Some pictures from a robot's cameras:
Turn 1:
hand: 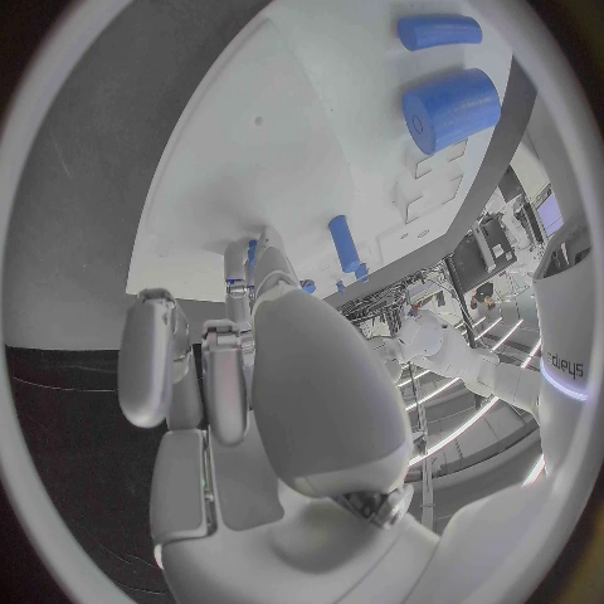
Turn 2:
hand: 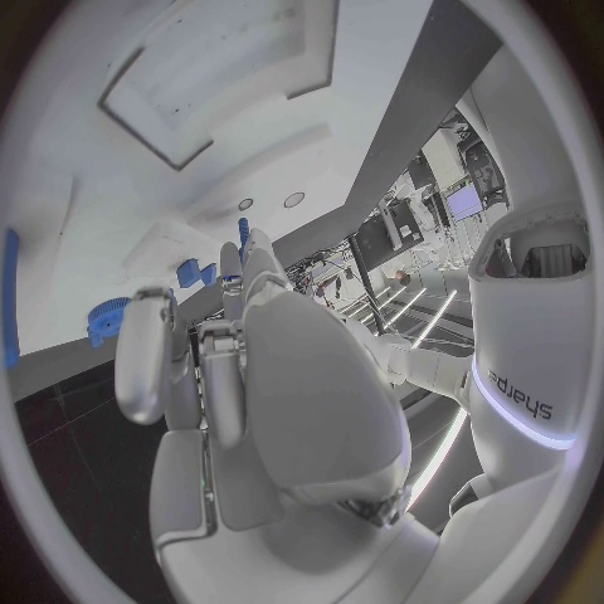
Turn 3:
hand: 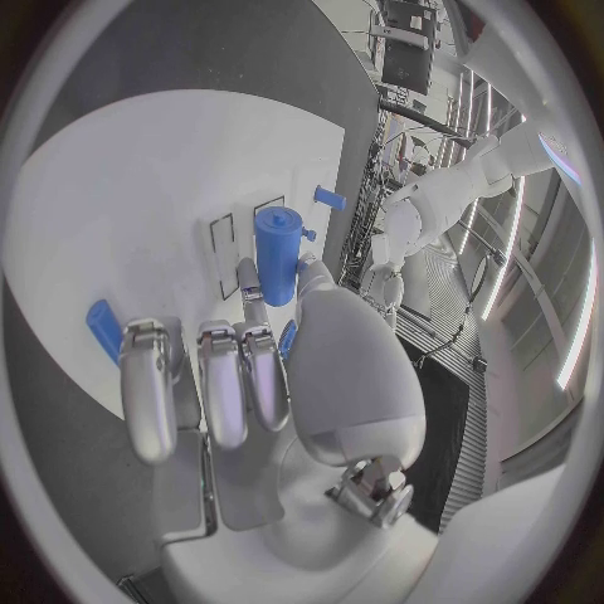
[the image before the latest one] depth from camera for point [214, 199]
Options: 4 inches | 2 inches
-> 4 inches
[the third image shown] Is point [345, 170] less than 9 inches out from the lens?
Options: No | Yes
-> No
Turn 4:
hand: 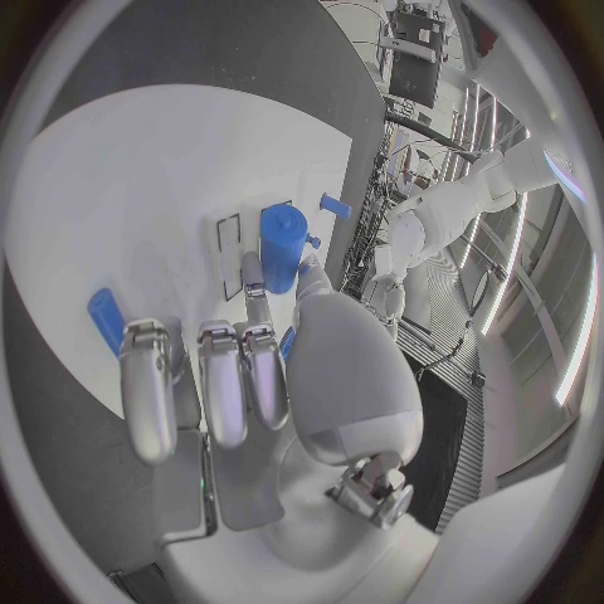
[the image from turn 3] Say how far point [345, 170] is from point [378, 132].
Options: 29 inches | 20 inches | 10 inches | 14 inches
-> 14 inches
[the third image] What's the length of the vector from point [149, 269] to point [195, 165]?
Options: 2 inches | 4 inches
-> 2 inches
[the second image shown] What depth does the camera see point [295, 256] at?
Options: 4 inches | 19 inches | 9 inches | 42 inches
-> 19 inches
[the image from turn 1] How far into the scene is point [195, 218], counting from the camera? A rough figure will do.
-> 4 inches
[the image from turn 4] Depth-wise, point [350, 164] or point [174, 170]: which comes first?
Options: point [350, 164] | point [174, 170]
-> point [174, 170]
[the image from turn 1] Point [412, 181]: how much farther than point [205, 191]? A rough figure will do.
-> 1 inch
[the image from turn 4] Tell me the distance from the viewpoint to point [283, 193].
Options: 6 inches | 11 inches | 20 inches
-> 6 inches
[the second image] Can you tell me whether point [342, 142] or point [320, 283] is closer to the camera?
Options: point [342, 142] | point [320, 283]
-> point [342, 142]
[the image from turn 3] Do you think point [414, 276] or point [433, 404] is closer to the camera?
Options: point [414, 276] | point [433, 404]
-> point [414, 276]
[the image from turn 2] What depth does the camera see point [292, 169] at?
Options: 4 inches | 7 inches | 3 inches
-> 4 inches
